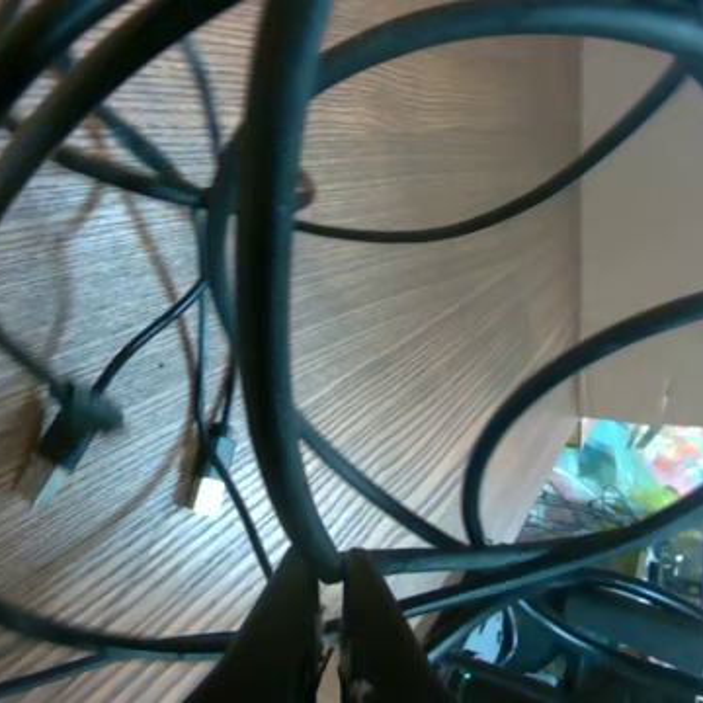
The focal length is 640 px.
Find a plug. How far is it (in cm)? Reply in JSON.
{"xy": [206, 487], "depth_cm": 24.5}
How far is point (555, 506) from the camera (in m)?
2.577
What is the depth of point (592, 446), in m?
2.535
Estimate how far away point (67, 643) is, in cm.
19.7
